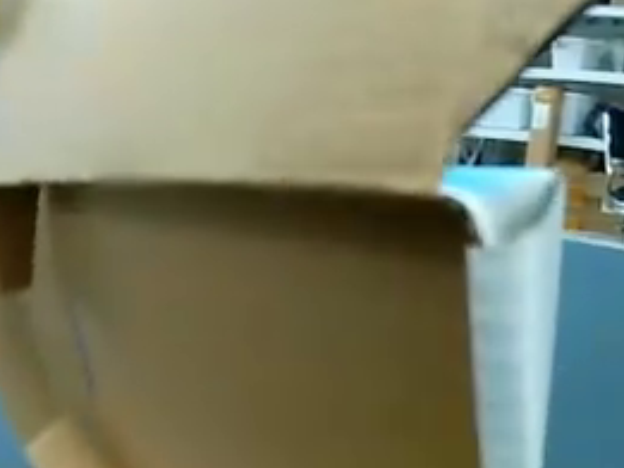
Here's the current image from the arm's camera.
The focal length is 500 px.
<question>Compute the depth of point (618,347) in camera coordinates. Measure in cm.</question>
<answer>About 27.8 cm.</answer>
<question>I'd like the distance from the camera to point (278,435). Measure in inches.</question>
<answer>About 4.9 in.</answer>
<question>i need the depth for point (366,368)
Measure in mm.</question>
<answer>About 106 mm.</answer>
